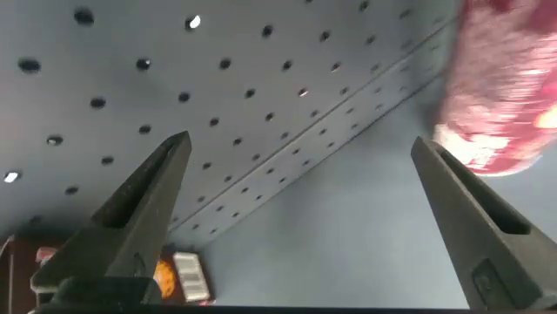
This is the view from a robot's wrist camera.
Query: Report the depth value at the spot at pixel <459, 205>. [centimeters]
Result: In camera coordinates, the spot at pixel <459, 205> has a depth of 9.4 centimeters.
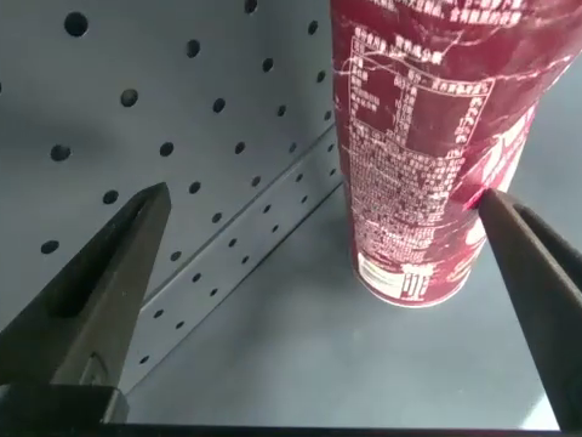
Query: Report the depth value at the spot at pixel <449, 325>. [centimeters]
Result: In camera coordinates, the spot at pixel <449, 325> has a depth of 20.7 centimeters.
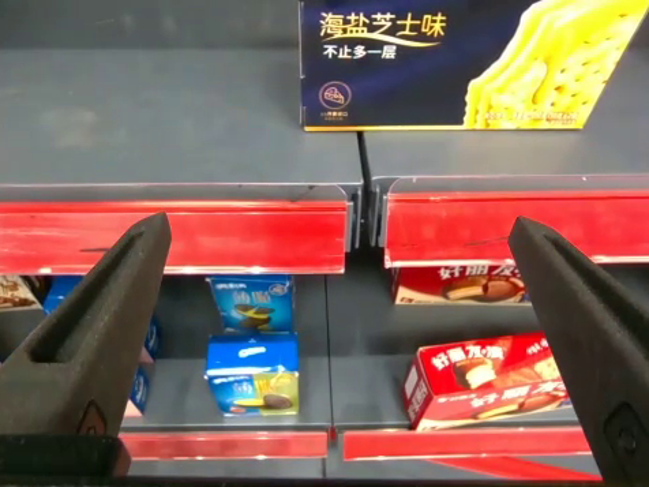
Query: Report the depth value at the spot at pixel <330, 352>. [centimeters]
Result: In camera coordinates, the spot at pixel <330, 352> has a depth of 61.9 centimeters.
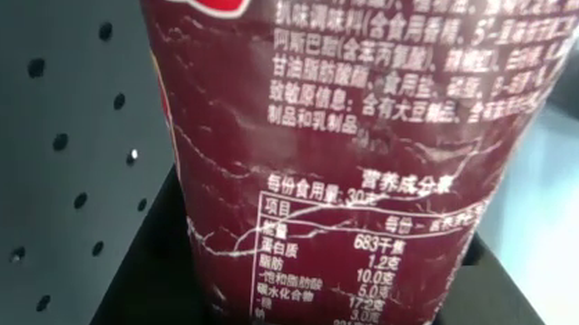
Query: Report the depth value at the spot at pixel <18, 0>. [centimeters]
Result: In camera coordinates, the spot at pixel <18, 0> has a depth of 9.7 centimeters.
